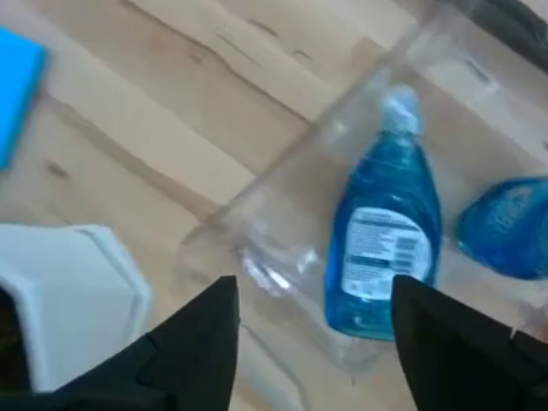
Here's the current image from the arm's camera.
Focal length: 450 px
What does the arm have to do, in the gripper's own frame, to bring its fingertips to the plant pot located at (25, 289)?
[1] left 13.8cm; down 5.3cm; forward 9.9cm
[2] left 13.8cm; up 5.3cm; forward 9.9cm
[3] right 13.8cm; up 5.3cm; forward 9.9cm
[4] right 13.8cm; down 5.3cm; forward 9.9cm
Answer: 1
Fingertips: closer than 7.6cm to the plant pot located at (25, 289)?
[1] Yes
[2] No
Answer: 2
